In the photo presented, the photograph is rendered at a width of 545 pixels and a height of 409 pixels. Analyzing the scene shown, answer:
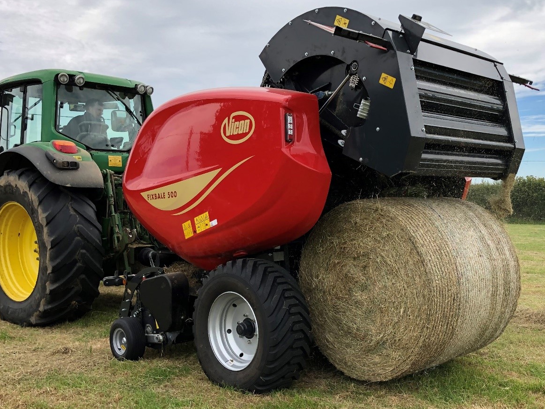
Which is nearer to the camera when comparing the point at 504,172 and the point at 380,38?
the point at 380,38

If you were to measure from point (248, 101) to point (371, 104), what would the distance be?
0.71 m

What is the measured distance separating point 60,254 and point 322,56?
2688mm

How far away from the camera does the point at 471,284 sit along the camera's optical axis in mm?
3299

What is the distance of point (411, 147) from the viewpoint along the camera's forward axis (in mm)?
3126

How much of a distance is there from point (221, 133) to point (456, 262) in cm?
157

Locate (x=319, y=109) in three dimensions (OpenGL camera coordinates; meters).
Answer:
(0.29, 0.60, -3.59)

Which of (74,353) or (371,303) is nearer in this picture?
(371,303)

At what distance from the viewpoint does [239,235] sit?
3.49 meters

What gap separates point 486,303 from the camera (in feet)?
11.4

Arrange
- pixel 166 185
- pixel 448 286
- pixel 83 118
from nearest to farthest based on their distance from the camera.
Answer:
pixel 448 286, pixel 166 185, pixel 83 118

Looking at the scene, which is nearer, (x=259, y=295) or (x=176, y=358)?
(x=259, y=295)

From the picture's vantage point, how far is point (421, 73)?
3388 millimetres

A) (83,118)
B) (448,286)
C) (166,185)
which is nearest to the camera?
(448,286)

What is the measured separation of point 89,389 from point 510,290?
2.69 meters

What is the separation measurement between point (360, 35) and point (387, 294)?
147 centimetres

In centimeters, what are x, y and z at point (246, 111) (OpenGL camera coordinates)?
(-15, 54, -332)

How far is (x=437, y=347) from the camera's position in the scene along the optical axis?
3.21 metres

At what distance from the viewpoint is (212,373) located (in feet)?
11.5

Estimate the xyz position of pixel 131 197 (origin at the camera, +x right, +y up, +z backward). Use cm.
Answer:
(-105, 5, -428)

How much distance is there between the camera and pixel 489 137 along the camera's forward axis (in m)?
3.75

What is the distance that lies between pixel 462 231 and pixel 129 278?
7.71ft

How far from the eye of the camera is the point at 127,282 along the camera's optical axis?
13.8ft
